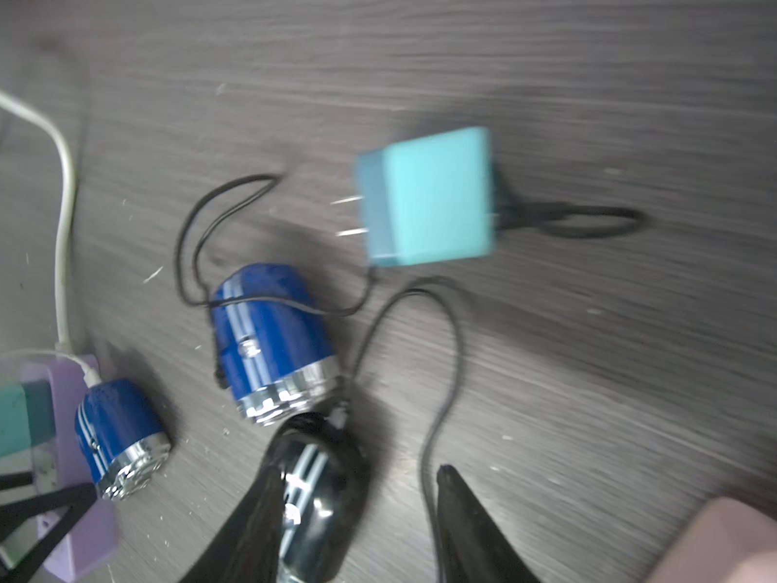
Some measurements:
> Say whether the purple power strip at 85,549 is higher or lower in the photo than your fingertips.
Lower.
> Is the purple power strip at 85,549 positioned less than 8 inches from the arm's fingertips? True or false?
False.
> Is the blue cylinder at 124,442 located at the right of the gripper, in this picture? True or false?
False.
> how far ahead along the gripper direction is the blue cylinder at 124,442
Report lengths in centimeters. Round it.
About 9 centimeters.
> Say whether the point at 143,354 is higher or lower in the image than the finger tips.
Higher.
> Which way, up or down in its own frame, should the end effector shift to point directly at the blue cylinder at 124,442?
Down.
